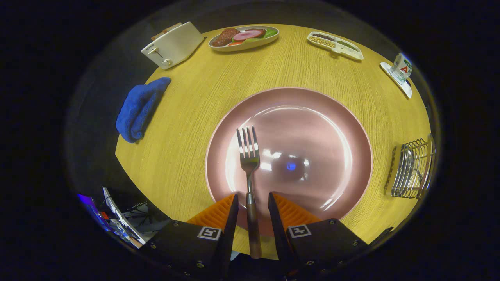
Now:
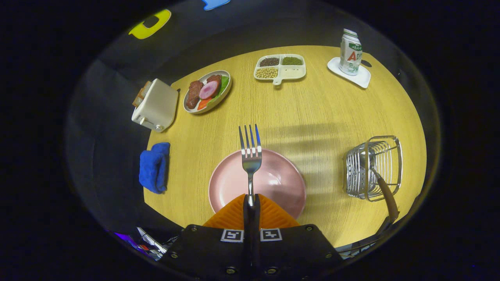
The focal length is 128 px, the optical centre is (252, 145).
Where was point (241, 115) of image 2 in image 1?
[286, 62]
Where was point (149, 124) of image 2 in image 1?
[157, 57]
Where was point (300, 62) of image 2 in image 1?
[356, 50]
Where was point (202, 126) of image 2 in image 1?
[225, 63]
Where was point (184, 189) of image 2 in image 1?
[165, 140]
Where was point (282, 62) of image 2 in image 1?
[338, 42]
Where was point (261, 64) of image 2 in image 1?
[314, 34]
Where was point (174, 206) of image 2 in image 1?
[144, 165]
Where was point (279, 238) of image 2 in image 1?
on the gripper
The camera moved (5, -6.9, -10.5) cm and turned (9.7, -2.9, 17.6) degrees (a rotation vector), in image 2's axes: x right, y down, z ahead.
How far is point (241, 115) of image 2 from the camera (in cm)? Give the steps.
Match in image 1: (286, 62)
Lens distortion: too large to triangulate
Estimated depth: about 31.0 cm
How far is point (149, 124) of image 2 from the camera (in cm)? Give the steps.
Match in image 1: (157, 57)
Lens distortion: too large to triangulate
Estimated depth: about 34.3 cm
